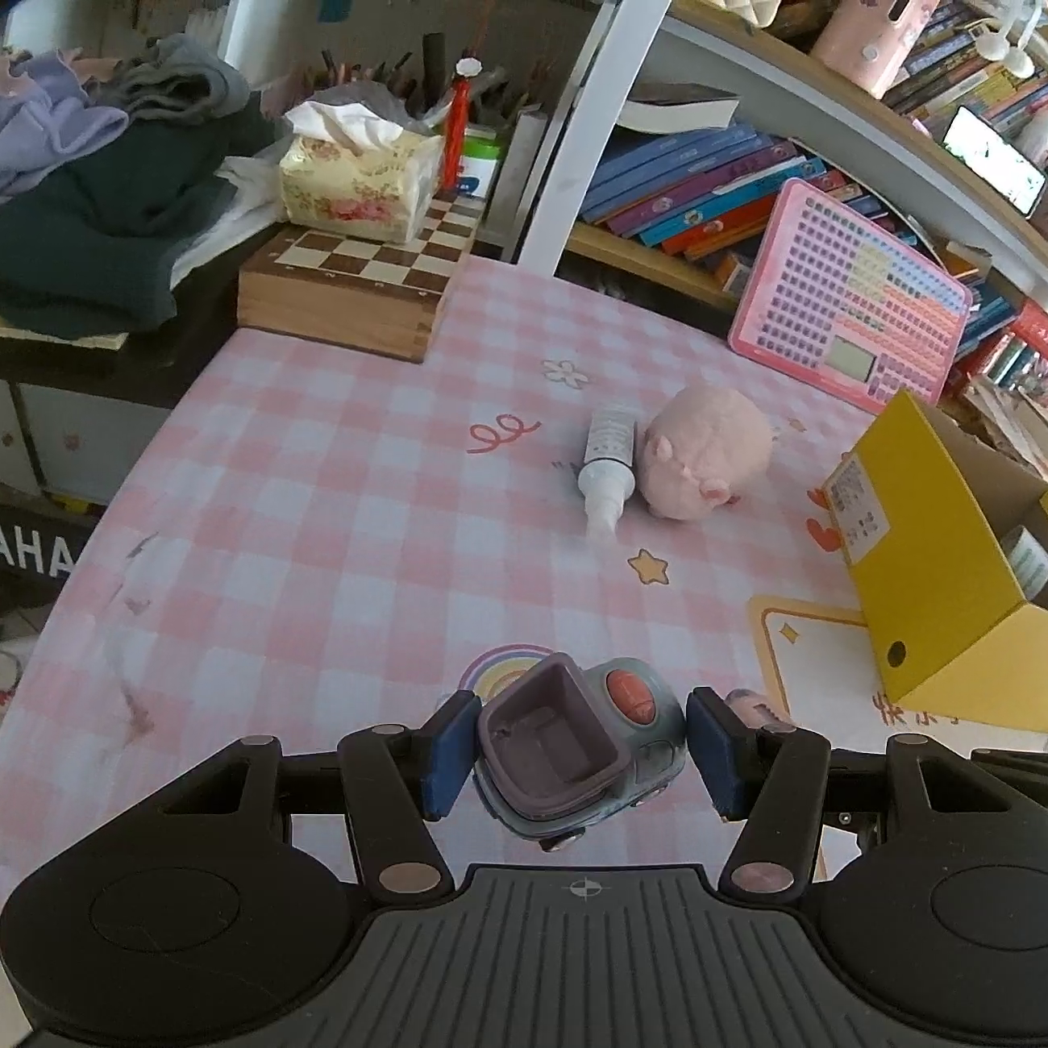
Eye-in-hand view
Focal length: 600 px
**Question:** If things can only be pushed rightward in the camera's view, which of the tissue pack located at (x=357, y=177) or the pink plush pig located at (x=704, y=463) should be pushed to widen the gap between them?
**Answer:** the pink plush pig

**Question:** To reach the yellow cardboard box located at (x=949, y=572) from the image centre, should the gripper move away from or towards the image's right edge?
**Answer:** towards

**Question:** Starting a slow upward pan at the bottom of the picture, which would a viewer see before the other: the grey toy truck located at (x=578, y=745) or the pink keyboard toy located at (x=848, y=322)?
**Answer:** the grey toy truck

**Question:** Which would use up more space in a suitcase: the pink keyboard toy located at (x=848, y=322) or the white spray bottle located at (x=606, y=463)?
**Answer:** the pink keyboard toy

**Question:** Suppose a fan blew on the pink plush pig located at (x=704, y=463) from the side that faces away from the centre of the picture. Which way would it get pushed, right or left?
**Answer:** left

